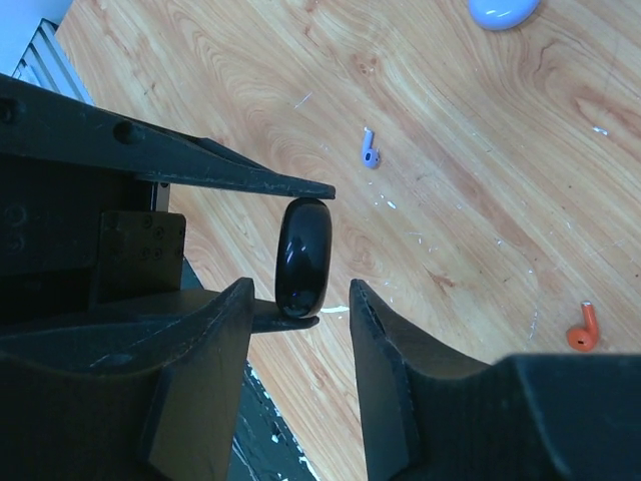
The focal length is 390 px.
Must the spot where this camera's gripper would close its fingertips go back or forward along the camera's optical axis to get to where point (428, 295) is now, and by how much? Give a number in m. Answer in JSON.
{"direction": "forward", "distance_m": 0.165}

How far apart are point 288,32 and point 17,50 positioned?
473mm

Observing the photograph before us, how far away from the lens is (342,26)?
1.146 ft

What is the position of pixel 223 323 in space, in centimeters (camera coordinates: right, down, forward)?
(-2.4, 2.2, 10.1)

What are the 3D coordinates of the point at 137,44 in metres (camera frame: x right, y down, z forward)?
(-0.221, -0.237, 0.474)

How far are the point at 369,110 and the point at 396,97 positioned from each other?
25 mm

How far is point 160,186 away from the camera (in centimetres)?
18.9

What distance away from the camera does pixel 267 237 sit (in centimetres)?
38.4

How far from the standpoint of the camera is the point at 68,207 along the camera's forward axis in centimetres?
14.0

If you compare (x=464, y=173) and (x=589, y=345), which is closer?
(x=589, y=345)

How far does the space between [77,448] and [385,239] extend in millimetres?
298

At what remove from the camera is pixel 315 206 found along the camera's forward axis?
14.9 centimetres

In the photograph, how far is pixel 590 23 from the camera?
0.265m

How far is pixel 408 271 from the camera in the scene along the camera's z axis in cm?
32.1

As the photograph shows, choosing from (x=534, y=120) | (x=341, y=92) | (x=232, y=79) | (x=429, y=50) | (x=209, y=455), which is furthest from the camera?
(x=232, y=79)

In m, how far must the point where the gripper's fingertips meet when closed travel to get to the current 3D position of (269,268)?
0.237

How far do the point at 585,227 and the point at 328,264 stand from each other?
21.6 centimetres

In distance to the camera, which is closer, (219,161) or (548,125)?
(219,161)

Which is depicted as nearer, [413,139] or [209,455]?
[209,455]

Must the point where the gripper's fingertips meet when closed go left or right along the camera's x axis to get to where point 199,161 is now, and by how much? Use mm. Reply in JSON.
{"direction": "left", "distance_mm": 37}

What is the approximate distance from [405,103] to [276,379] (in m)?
0.279

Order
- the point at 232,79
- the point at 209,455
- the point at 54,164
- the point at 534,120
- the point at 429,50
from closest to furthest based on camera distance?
the point at 209,455, the point at 54,164, the point at 534,120, the point at 429,50, the point at 232,79

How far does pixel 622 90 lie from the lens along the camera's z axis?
0.842 feet

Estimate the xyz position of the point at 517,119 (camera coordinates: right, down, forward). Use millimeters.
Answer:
(147, -87, 285)

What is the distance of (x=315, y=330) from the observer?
0.360 m

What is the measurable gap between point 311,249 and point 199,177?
0.159ft

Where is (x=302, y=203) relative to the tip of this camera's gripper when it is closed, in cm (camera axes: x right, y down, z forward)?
(0.1, -3.3, 0.0)
